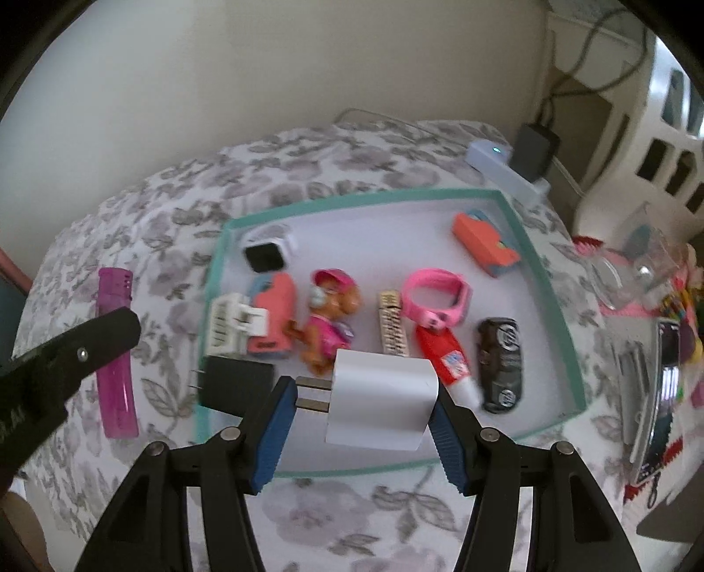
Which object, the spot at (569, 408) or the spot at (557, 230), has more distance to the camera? The spot at (557, 230).
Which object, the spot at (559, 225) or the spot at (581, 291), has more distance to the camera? The spot at (559, 225).
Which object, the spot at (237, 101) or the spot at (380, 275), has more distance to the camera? The spot at (237, 101).
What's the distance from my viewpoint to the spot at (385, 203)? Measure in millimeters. ~252 mm.
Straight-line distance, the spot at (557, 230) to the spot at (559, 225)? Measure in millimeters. ~11 mm.
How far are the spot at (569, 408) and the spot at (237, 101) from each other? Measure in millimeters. ~610 mm.
